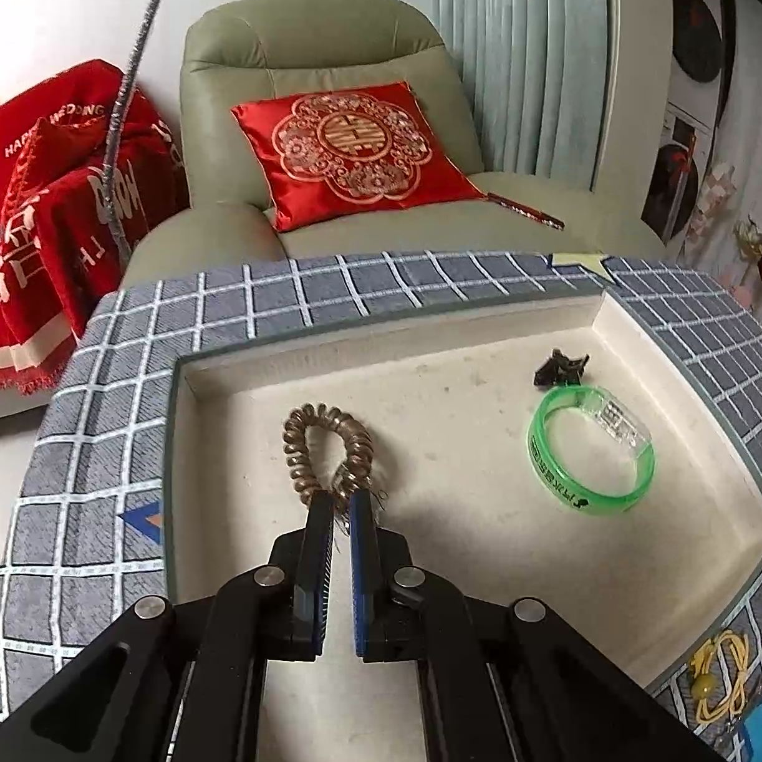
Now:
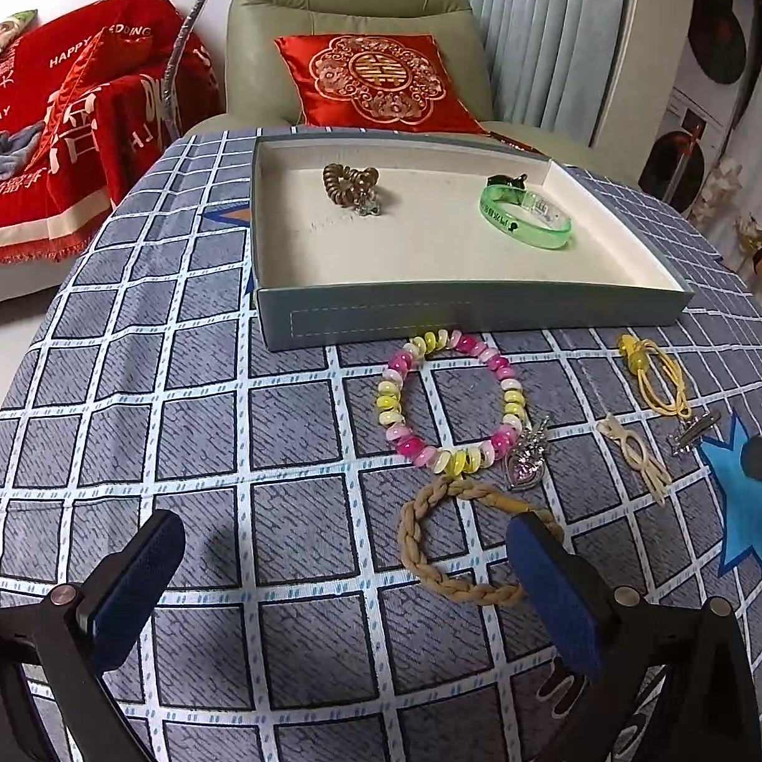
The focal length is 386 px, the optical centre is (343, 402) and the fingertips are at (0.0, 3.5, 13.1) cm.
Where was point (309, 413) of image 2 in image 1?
out of view
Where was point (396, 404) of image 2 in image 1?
out of view
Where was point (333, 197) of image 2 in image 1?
[299, 491]
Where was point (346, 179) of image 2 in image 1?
[321, 429]
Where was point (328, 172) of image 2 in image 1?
[290, 429]
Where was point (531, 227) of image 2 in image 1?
[605, 487]
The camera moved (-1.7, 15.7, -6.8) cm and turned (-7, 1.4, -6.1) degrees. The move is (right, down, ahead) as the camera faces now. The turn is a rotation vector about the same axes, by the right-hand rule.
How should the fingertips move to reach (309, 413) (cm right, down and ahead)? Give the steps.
Same point in image 1: out of view, so can't triangulate
Depth ~ 15.2 cm
Right of the camera = (x - centre x) * depth / focal length = (309 - 343) * 15.2 / 386 = -1.3 cm
Down from the camera = (y - centre y) * depth / focal length = (413 - 402) * 15.2 / 386 = 0.4 cm
Offset = (right, down, depth) - fingertips = (-1.3, 0.4, 15.2) - (0.0, 3.5, 13.1) = (-1.3, -3.1, 2.1) cm
Between the fingers? no
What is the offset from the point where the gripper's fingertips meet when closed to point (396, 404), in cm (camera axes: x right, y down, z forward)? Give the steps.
Same point in image 1: out of view, so can't triangulate
Depth ~ 14.7 cm
Right of the camera = (x - centre x) * depth / focal length = (396 - 343) * 14.7 / 386 = 2.0 cm
Down from the camera = (y - centre y) * depth / focal length = (404 - 402) * 14.7 / 386 = 0.1 cm
Offset = (right, down, depth) - fingertips = (2.0, 0.1, 14.7) - (0.0, 3.5, 13.1) = (2.0, -3.4, 1.6) cm
Between the fingers? no
